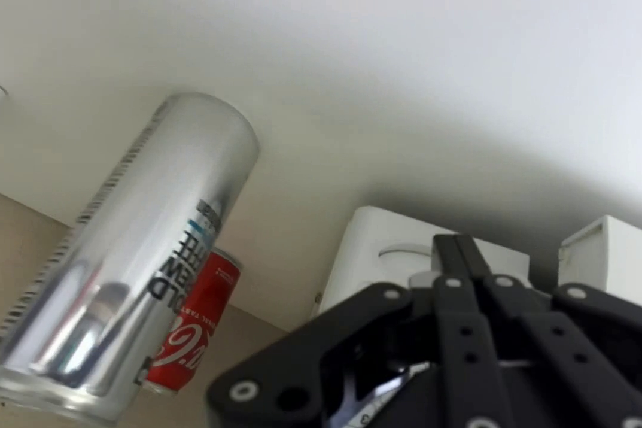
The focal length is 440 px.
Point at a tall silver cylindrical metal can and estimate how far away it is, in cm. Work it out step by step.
Pixel: (137, 255)
Edges: (36, 408), (231, 106)
Size in the image = sqrt((231 - 36)**2 + (408 - 106)**2) = 359 px
Actual size ~ 15.0 cm
Depth = focal length * actual size / size in the image = 440 * 15.0 / 359 = 18.4 cm
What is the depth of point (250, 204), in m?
0.308
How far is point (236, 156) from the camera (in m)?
0.226
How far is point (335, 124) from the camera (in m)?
0.219
